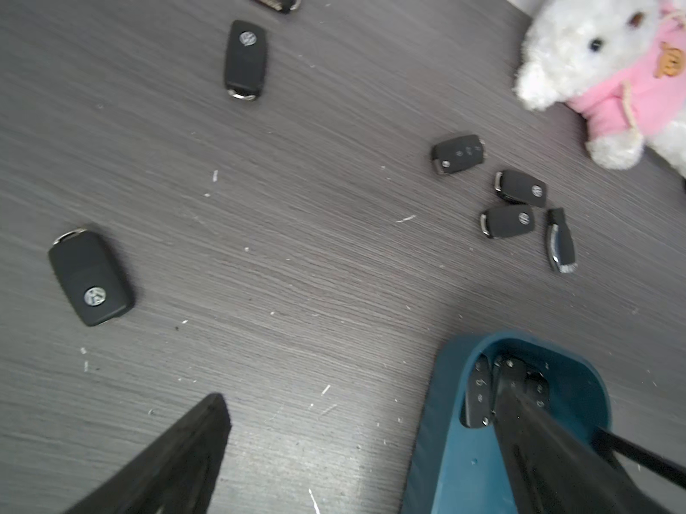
**Question:** How far is the table at pixel [163, 214] from where the picture was taken?
(1) 548 mm (2) 251 mm
**Answer:** (2) 251 mm

**Question:** What's the distance to pixel [129, 49] from the camera position?
(1) 258 mm (2) 401 mm
**Answer:** (1) 258 mm

**Question:** Between pixel [129, 49] and pixel [275, 153], how far is it?
(1) 25 mm (2) 148 mm (3) 45 mm (4) 82 mm
**Answer:** (2) 148 mm

**Question:** What's the depth of pixel [156, 129] in this frame?
(1) 256 mm (2) 542 mm
**Answer:** (1) 256 mm

**Question:** Estimate the distance from the camera to pixel [586, 177].
(1) 193 mm (2) 374 mm (3) 725 mm
**Answer:** (2) 374 mm

**Question:** How much more remote from the camera is pixel [594, 97] than pixel [275, 153]?
(1) 97 mm (2) 163 mm (3) 58 mm (4) 275 mm
**Answer:** (3) 58 mm

